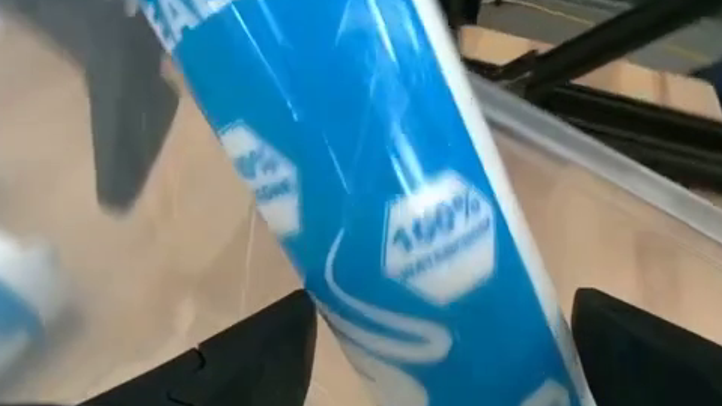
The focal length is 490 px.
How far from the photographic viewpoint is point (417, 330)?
89 mm

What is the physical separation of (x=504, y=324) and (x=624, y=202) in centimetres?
29.6

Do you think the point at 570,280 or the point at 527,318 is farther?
the point at 570,280

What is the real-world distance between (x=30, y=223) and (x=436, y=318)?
11.23 inches

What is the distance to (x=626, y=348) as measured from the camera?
3.16 inches

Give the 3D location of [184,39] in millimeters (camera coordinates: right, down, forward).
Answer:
(-29, -26, 83)

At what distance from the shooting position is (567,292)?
27.3cm

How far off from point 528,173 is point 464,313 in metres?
0.286

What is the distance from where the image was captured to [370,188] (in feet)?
0.273

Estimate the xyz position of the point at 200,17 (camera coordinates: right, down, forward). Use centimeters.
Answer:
(-2.5, -2.9, 8.0)

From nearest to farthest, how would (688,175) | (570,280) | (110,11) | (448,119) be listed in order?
(448,119), (110,11), (570,280), (688,175)

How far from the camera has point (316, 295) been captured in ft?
0.311

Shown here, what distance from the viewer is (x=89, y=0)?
0.687 ft

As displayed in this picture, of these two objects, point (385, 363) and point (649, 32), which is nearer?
point (385, 363)

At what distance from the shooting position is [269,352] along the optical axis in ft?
0.256

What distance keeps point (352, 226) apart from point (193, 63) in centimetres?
3.8

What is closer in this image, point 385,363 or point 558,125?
point 385,363

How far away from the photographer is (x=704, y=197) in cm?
34.8

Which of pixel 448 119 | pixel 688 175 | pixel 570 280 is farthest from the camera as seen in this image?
pixel 688 175

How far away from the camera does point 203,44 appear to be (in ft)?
0.269

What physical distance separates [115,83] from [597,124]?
1.145 ft

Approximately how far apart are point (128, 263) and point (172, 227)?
3.2 centimetres

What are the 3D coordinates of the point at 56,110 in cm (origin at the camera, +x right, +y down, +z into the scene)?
(-21.4, -6.5, 36.5)
